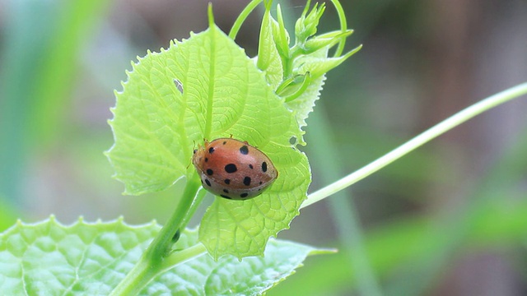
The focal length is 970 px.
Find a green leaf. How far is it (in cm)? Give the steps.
Location: (207, 116)
Edges: (148, 53), (282, 229)
Size in the image = √((282 - 148)² + (229 - 53)²) = 221 px
Real size ≈ 1.9 cm
Depth = focal length · real size / size in the image = 970 · 1.9 / 221 = 8.3 cm
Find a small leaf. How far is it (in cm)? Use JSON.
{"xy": [269, 52], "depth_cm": 7.9}
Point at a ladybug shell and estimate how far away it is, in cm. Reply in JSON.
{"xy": [233, 168], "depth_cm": 8.9}
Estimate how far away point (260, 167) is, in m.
0.083
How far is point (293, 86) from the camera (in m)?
0.082
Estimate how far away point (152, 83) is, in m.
0.079
